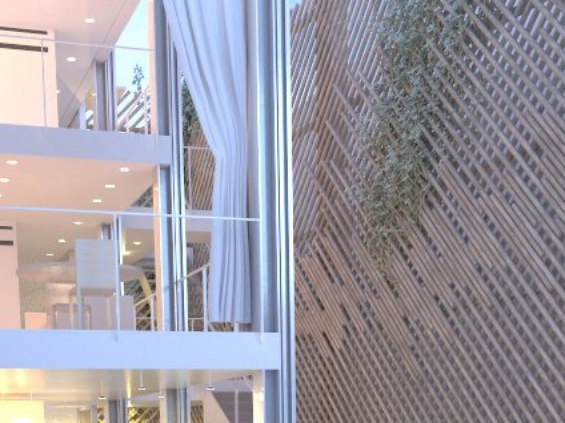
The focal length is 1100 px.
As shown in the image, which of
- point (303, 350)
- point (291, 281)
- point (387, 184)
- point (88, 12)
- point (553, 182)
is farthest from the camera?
point (303, 350)

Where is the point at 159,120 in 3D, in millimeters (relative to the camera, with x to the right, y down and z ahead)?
(-743, -503, 7139)

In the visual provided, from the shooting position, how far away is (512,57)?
262 inches

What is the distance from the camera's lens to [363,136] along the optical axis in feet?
25.7

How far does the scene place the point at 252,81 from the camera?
210 inches

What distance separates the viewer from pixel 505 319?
6.37 meters

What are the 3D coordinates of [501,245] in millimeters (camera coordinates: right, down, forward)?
(1245, 201, 6520)

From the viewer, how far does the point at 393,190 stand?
7492 millimetres

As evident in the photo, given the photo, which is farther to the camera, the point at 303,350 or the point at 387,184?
the point at 303,350

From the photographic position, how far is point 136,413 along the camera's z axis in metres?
10.4

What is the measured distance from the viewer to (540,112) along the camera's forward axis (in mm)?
6438

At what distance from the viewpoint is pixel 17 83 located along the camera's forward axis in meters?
8.18

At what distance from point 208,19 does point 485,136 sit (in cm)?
207

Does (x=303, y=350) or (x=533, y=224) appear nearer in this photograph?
(x=533, y=224)

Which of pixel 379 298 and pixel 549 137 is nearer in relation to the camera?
pixel 549 137

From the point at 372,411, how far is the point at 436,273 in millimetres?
1208

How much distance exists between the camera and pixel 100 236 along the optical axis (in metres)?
8.72

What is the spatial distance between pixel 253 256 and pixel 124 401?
3674 millimetres

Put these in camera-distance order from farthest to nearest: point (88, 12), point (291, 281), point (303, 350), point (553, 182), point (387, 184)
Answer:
point (303, 350) → point (88, 12) → point (387, 184) → point (553, 182) → point (291, 281)

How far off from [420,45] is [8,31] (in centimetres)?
280

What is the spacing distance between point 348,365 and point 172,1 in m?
3.47

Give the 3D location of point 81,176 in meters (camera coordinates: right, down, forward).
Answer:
(-1.25, -0.19, 7.27)

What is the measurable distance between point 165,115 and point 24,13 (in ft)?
4.98
